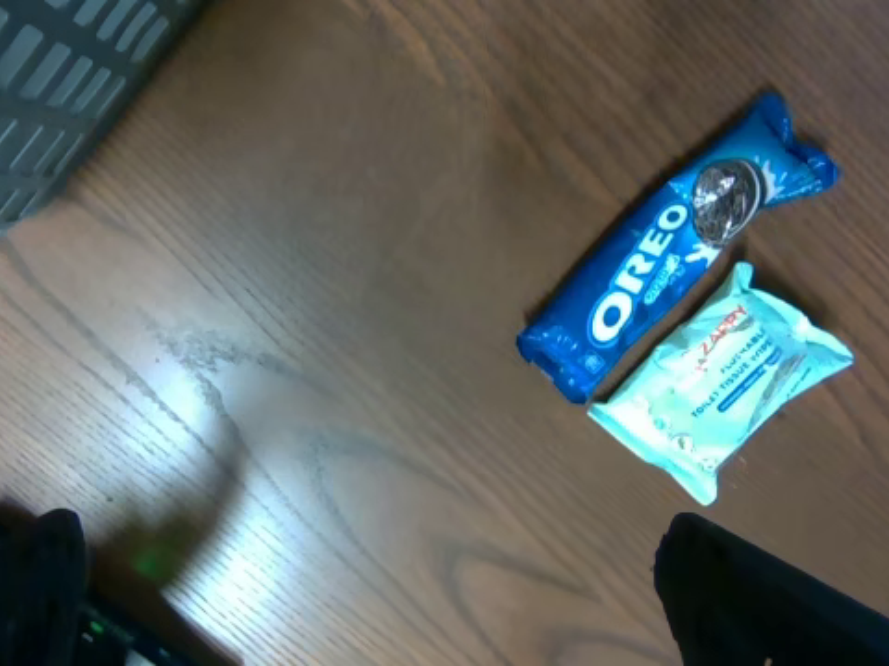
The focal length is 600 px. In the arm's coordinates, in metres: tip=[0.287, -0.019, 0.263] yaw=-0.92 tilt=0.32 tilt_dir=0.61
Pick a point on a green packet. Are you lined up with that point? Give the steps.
Green packet: at (747, 354)
Going straight down, the gripper lands at: (359, 327)
Error right in the image ≈ 0.225 m
Error up in the image ≈ -0.010 m
Image right, in the arm's axes = (cos(yaw), sin(yaw)) = (cos(-0.92), sin(-0.92)) = (0.606, -0.796)
Image up, in the arm's axes = (-sin(yaw), cos(yaw)) = (0.796, 0.606)
Move = error right * image right + error up * image up = 0.225 * (0.606, -0.796) + (-0.010) * (0.796, 0.606) = (0.128, -0.185) m
Goal = tip + move = (0.287, -0.019) + (0.128, -0.185) = (0.415, -0.204) m
Distance to move = sqrt(0.128^2 + (-0.185)^2) = 0.225 m
Lined up (within 0.02 m)? 0.225 >= 0.02, so no
